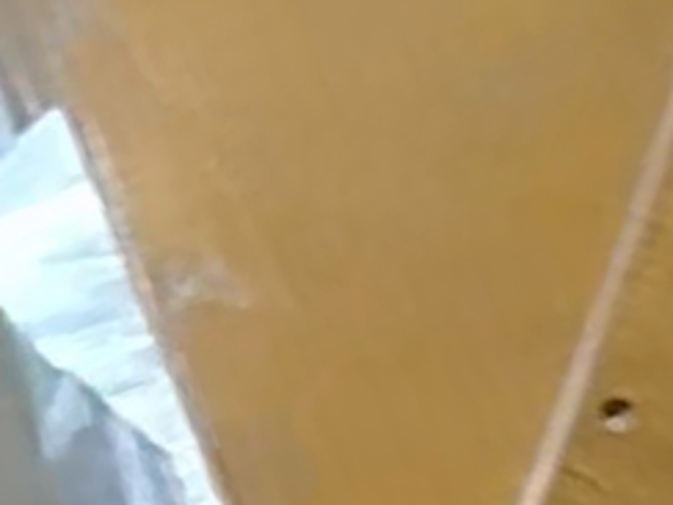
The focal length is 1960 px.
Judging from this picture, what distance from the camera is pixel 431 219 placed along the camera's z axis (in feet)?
2.09

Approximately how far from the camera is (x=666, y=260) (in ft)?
1.99

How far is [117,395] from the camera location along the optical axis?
2.055 ft

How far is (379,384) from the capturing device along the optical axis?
2.058 ft

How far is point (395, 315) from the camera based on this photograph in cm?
63.2

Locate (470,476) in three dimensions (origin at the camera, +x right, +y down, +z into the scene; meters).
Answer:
(0.041, 0.069, 0.617)

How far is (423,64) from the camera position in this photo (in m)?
0.64

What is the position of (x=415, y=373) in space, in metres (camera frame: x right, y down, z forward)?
(0.025, 0.038, 0.627)

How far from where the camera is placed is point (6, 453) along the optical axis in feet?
3.80

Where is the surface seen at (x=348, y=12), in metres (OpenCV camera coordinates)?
(0.004, -0.079, 0.645)

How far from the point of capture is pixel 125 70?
64.5cm

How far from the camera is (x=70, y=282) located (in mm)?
631
